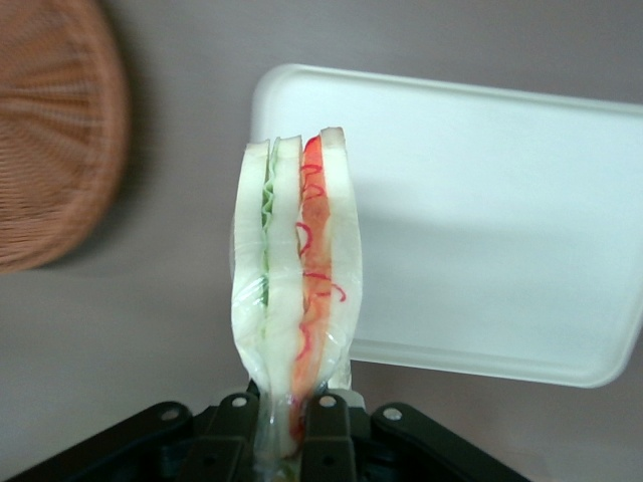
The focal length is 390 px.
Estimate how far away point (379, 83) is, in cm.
32.5
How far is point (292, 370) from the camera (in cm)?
12.5
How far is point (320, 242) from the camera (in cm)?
14.8
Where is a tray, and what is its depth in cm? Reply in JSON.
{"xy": [482, 222], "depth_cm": 35.5}
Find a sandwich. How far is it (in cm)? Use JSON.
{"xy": [296, 292], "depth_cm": 13.7}
